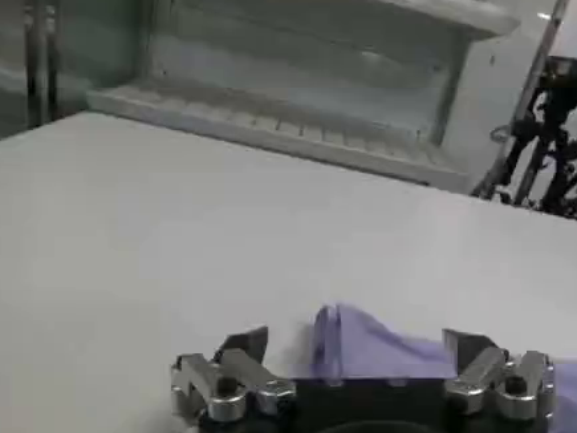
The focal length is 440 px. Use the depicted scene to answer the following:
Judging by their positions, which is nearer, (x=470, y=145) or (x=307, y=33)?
(x=470, y=145)

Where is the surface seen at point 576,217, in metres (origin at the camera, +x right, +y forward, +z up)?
(0.827, 1.180, -0.001)

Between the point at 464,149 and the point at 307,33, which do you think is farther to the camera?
the point at 307,33

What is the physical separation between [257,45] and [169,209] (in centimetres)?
100.9

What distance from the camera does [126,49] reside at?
3.978 ft

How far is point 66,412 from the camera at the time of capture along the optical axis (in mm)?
206

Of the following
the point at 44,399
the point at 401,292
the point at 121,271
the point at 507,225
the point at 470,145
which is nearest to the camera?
the point at 44,399

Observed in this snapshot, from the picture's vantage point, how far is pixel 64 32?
3.007ft

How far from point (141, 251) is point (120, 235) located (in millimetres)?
29

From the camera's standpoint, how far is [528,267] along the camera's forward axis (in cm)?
45.8

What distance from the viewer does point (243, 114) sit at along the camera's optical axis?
3.672ft

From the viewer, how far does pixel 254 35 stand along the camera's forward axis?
129.0 centimetres

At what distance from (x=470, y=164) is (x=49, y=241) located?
3.178 feet

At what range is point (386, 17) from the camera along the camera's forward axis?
124.7cm

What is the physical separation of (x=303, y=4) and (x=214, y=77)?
332 millimetres

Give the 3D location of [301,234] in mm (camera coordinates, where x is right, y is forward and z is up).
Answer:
(14, 424, -18)

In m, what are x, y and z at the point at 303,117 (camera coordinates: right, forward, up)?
(0.043, 1.234, 0.274)

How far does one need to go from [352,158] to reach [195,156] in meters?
0.545

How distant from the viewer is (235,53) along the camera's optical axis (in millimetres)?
1312

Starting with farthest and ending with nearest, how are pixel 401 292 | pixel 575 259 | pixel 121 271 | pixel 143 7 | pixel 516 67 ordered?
pixel 143 7 → pixel 516 67 → pixel 575 259 → pixel 401 292 → pixel 121 271

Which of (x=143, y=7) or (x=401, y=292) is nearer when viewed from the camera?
(x=401, y=292)

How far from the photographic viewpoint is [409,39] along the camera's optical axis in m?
1.264

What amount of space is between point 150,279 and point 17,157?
0.242 m
